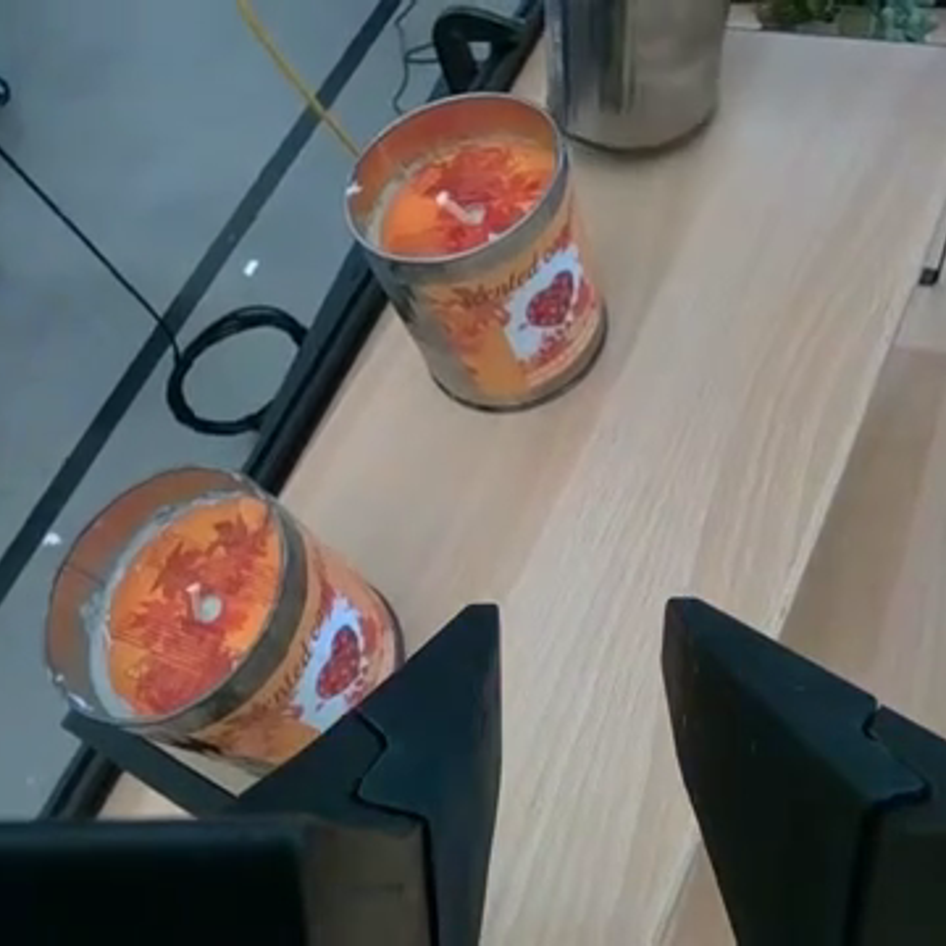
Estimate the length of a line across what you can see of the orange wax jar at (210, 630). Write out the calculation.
True size ~ 7.2 cm
Opposite edges: (124, 725), (304, 530)
Size in the image = sqrt((304 - 124)**2 + (725 - 530)**2) = 265 px
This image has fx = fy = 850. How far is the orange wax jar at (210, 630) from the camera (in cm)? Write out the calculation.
Distance from the camera = focal length * true size / size in the image = 850 * 7.2 / 265 = 23.1 cm
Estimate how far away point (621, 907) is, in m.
0.244
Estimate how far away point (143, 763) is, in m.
0.262
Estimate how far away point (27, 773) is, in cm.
146.0
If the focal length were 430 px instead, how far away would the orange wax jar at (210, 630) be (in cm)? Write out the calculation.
Distance from the camera = focal length * true size / size in the image = 430 * 7.2 / 265 = 11.7 cm
